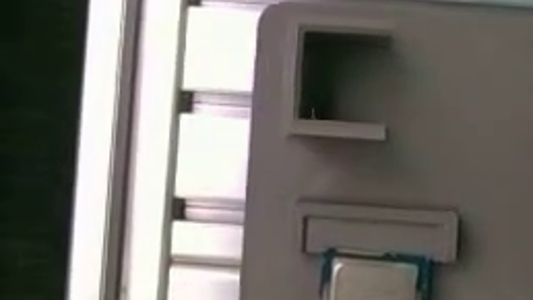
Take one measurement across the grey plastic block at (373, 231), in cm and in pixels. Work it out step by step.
True span ≈ 5.6 cm
Endpoints: (297, 226), (457, 237)
Apparent span = √((457 − 297)² + (237 − 226)²) = 160 px
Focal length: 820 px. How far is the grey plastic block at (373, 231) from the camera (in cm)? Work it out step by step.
Depth = focal length × true span ÷ apparent span = 820 × 5.6 ÷ 160 = 28.7 cm
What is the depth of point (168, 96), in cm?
30.6
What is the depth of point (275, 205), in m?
0.298
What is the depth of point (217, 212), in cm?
30.7
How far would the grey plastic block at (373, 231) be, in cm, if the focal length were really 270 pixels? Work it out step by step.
Depth = focal length × true span ÷ apparent span = 270 × 5.6 ÷ 160 = 9.4 cm
